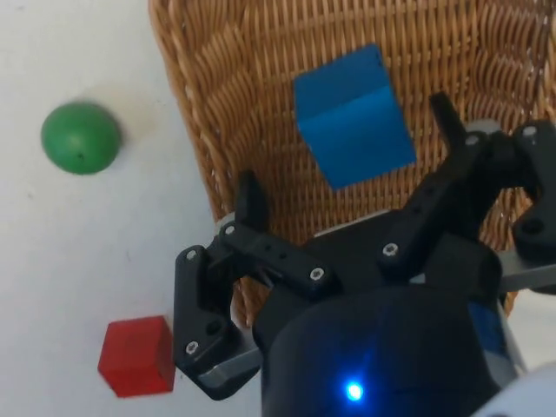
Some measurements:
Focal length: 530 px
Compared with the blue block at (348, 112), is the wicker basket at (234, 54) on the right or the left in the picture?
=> left
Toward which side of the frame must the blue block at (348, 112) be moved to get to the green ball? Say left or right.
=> left
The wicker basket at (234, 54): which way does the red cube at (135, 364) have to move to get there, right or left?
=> right
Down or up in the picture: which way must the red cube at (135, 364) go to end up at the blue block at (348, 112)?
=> up
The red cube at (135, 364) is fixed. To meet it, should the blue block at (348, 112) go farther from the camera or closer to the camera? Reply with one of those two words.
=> farther
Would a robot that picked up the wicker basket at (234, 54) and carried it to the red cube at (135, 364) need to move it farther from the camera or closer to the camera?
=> farther
